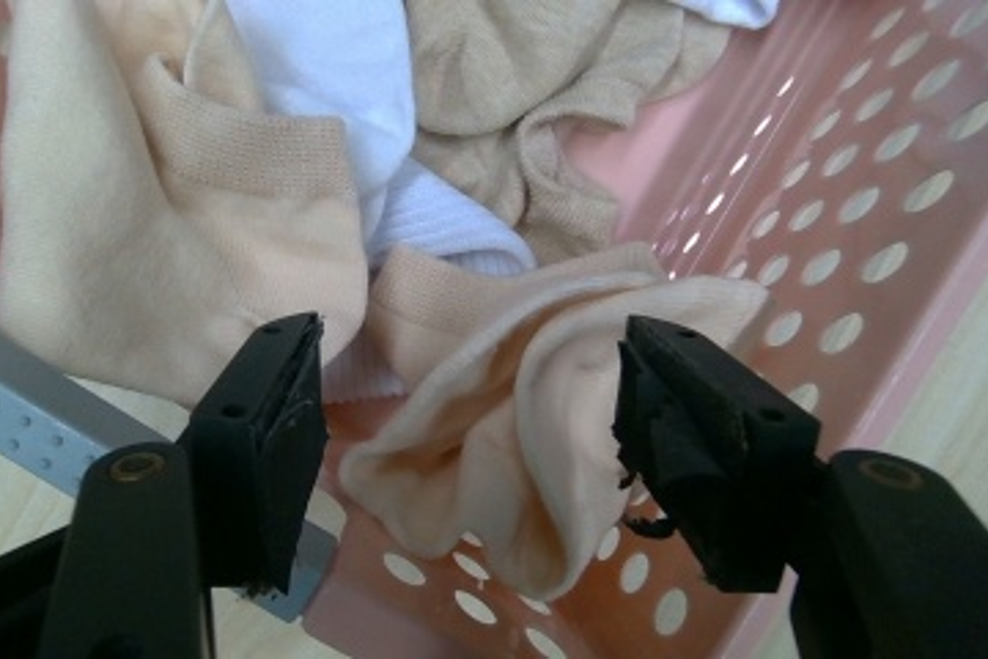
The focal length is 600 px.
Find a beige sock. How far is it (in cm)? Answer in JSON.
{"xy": [182, 212], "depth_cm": 13.6}
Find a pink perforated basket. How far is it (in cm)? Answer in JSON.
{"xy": [805, 179], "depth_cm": 15.0}
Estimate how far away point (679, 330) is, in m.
0.089
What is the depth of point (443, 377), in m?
0.115
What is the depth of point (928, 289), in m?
0.097
